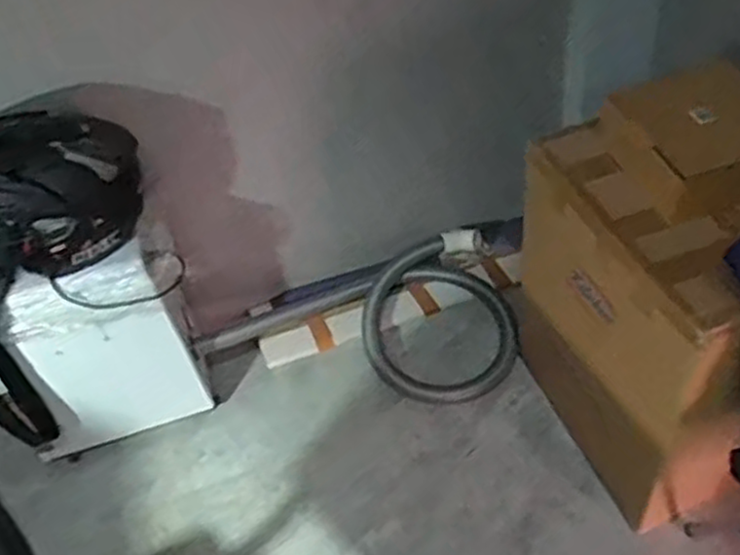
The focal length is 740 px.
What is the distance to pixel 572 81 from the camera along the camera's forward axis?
1792mm

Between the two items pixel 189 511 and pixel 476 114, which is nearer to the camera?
pixel 189 511

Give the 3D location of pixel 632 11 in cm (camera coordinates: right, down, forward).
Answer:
(55.4, -56.0, 155.6)

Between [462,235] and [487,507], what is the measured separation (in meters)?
0.816

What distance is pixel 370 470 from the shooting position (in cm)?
160.0

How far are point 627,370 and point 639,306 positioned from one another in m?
0.143

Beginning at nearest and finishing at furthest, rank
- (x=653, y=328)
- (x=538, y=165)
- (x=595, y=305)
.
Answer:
(x=653, y=328), (x=595, y=305), (x=538, y=165)

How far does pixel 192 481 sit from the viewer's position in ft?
5.661

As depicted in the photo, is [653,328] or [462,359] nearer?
[653,328]

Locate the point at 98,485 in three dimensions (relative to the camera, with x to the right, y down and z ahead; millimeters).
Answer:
(-614, 475, 1728)

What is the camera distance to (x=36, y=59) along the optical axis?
1.564 meters

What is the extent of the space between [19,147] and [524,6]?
1107mm

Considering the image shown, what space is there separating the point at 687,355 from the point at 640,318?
0.103 m

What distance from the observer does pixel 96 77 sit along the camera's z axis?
1.609m

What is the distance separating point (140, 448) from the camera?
1.769 m

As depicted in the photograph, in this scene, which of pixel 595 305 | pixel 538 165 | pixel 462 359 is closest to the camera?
pixel 595 305

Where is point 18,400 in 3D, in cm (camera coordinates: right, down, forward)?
(-71.4, 25.5, 158.1)

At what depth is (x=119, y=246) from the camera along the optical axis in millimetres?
1446

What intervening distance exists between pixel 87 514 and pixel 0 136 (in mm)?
869

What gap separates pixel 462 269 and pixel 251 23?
79.3cm

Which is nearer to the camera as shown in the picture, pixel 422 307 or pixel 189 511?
pixel 189 511

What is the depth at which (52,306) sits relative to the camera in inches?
56.95

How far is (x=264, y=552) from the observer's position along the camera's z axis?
162.5cm
